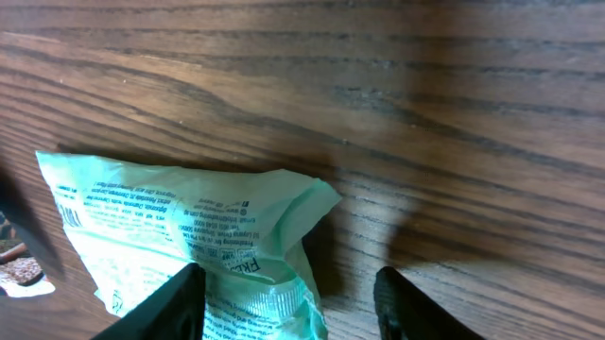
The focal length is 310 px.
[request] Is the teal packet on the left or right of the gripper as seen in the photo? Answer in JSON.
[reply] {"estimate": "left"}
